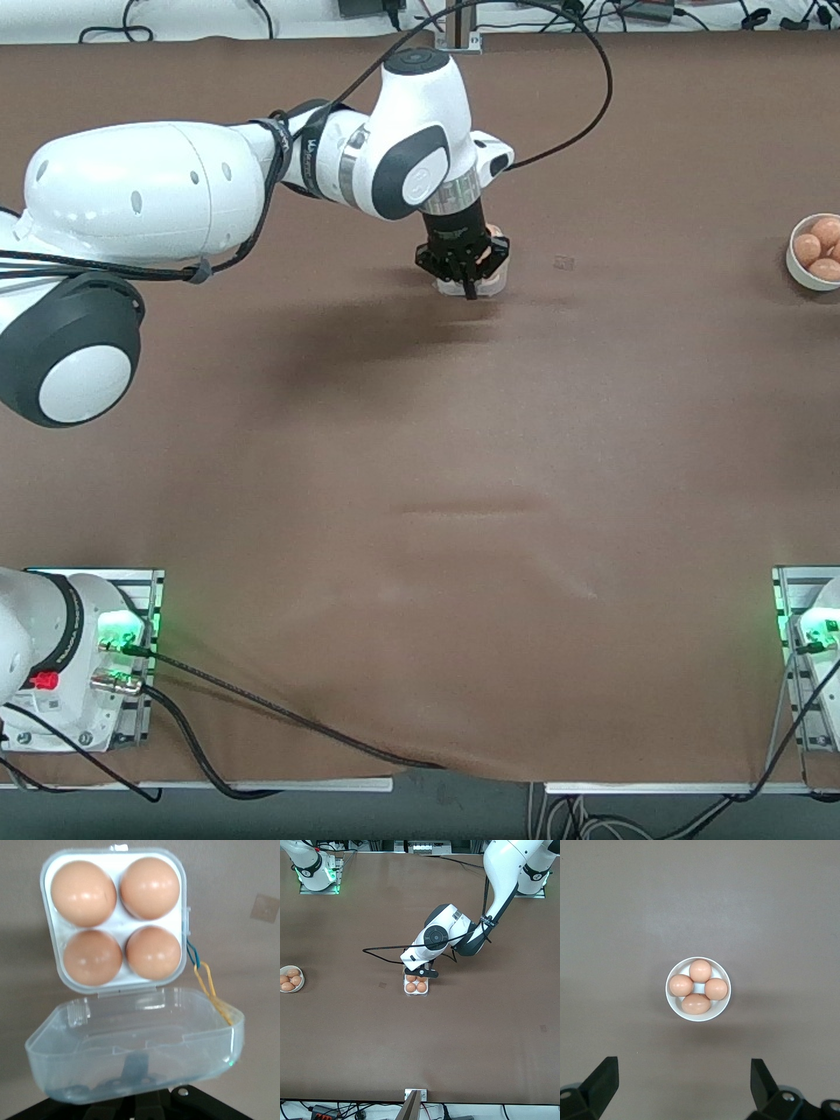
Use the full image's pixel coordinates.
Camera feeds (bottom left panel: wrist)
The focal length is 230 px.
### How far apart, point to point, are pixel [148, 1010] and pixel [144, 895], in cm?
~9.5 cm

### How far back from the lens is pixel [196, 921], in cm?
~21.3 cm

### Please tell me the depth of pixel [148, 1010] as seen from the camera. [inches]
~7.7 in

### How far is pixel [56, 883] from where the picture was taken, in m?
~0.145 m

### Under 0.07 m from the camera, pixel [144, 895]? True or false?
False

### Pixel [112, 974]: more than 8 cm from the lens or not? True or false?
True

